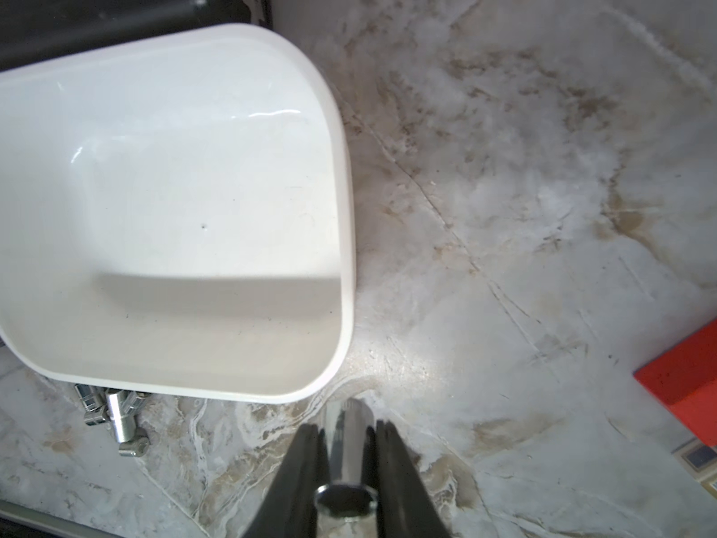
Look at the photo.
- Camera distance of the held socket @ (x=338, y=447)?
(A) 3.2in
(B) 1.7in
(C) 0.9in
- A
- Work out how far the spot at pixel (x=65, y=312) is from the camera's viewpoint.
(A) 12.0in
(B) 16.9in
(C) 8.5in
- C
- What's the as-the-crow-flies distance from the held socket @ (x=338, y=447) to the spot at pixel (x=65, y=312)?
(A) 9.9in
(B) 3.4in
(C) 5.8in
(D) 16.9in
- A
- Let me know the depth of the spot at pixel (x=541, y=155).
(A) 3.2in
(B) 6.6in
- B
- Do you think the spot at pixel (x=37, y=214) or the spot at pixel (x=669, y=295) is closer to the camera?
(A) the spot at pixel (x=37, y=214)
(B) the spot at pixel (x=669, y=295)
- B
- Does the camera see the spot at pixel (x=254, y=41) from a shorter distance than the spot at pixel (x=460, y=387)?
(A) No
(B) Yes
- B
